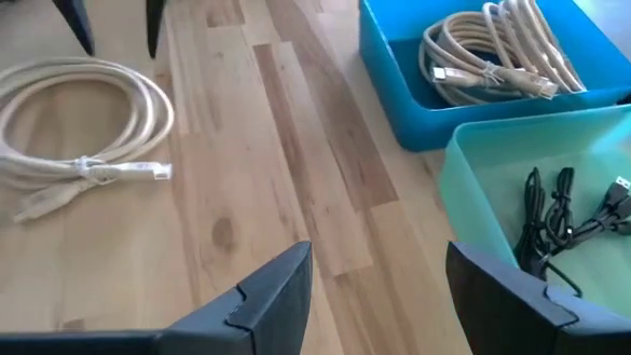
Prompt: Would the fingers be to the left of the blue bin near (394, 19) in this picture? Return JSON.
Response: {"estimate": true}

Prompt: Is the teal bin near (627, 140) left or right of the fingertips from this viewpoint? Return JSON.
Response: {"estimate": "right"}

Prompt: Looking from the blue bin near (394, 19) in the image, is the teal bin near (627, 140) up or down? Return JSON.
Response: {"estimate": "down"}

